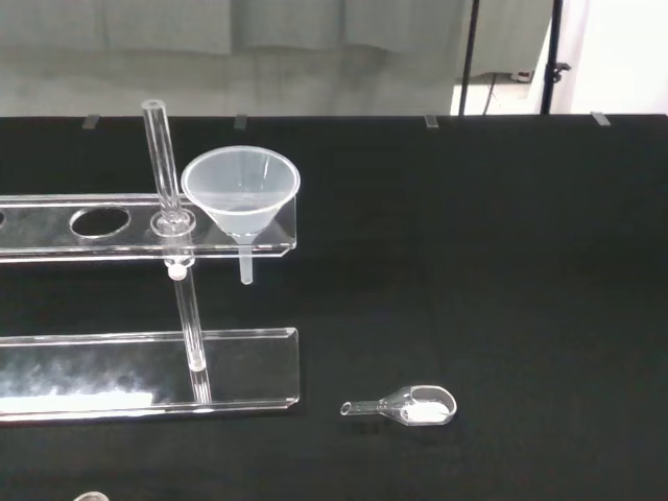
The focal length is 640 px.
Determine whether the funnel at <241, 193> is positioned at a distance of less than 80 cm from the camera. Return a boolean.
True
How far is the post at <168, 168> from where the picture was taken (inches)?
19.1 in.
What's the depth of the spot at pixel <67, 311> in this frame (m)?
0.691 m.
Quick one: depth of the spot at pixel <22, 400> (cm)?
60.1 cm.
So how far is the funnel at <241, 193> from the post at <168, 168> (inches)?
2.7 in.
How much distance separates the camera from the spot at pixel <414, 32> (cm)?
118.2 cm.
